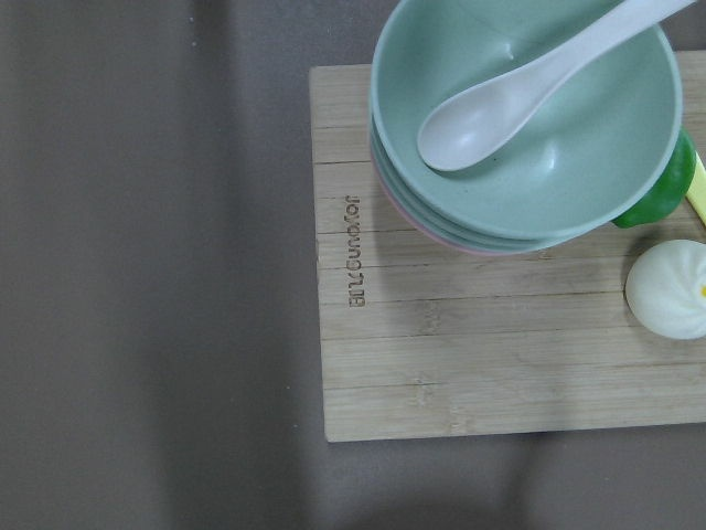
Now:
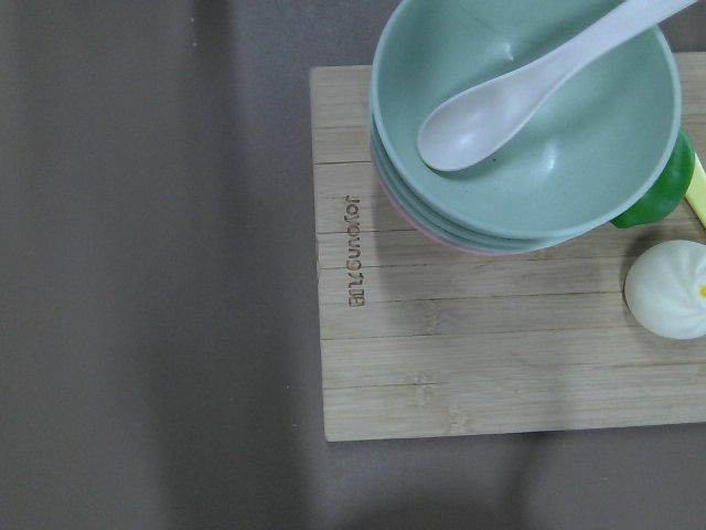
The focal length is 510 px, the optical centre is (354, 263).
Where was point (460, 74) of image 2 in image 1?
[460, 73]
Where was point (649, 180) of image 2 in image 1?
[650, 180]
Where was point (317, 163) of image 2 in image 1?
[316, 163]
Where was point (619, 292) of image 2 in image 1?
[620, 291]
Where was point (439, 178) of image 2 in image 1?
[439, 178]
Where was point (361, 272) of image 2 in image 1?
[361, 272]
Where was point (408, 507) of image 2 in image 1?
[409, 507]
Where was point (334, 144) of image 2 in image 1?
[334, 143]
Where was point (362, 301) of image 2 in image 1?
[362, 302]
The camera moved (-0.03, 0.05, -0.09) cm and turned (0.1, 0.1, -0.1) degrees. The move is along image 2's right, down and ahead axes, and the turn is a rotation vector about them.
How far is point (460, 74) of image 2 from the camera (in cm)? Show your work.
Same point in image 1: (460, 73)
Lens distortion: small
Without the rotation = (460, 73) rotated by (-0.1, -0.1, 0.1) degrees = (459, 74)
Shift in x = 459 − 460 = -1 px, too small to triangulate
Depth by eye ≈ 27.4 cm
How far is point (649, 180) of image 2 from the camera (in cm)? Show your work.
Same point in image 1: (650, 180)
Lens distortion: small
Without the rotation = (650, 180) rotated by (-0.1, -0.1, 0.1) degrees = (649, 182)
Shift in y = 182 − 180 = 2 px, too small to triangulate
Depth by eye ≈ 21.6 cm
